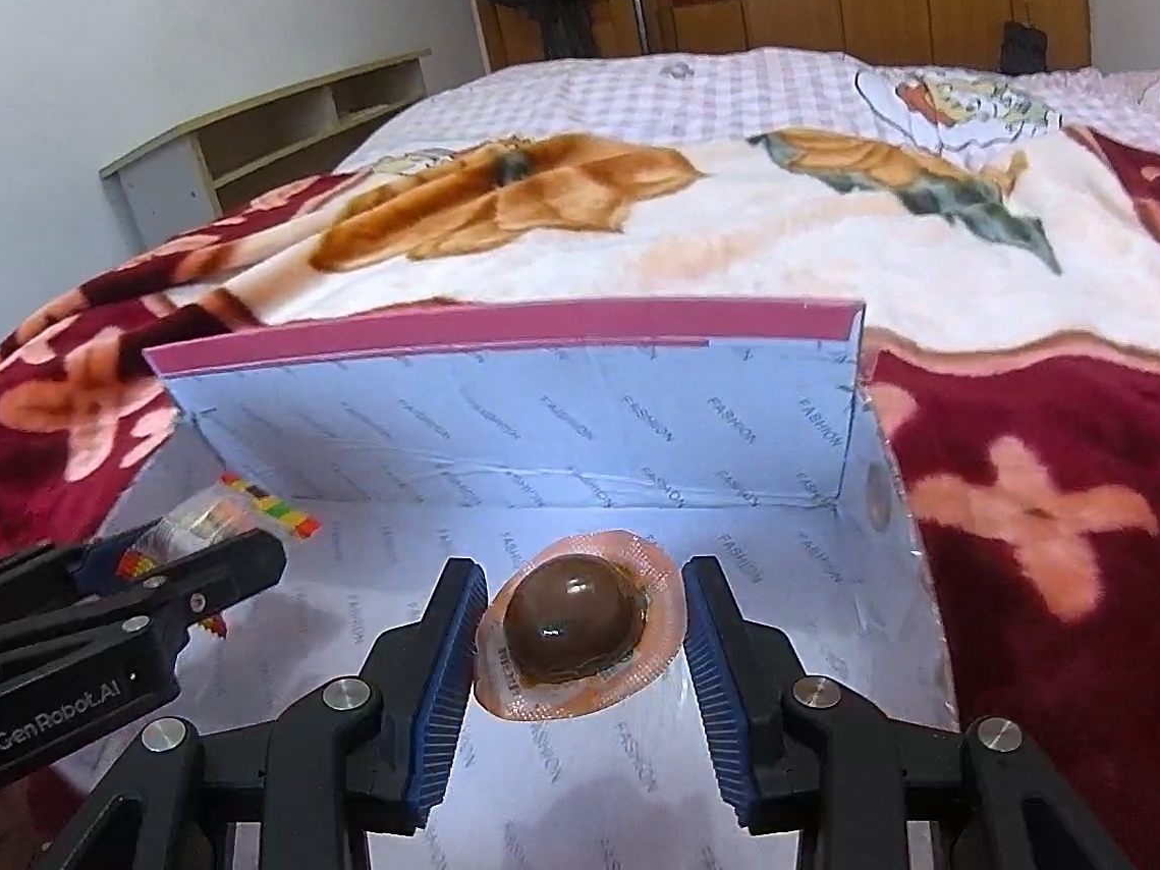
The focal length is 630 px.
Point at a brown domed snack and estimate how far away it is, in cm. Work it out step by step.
Pixel: (574, 627)
Endpoints: (503, 627), (647, 606)
Apparent span = √((647 − 503)² + (627 − 606)²) = 146 px
True span ≈ 2.7 cm
Depth = focal length × true span ÷ apparent span = 630 × 2.7 ÷ 146 = 11.7 cm
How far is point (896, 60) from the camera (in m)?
2.099
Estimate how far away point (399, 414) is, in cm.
21.9
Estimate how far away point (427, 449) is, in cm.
23.1
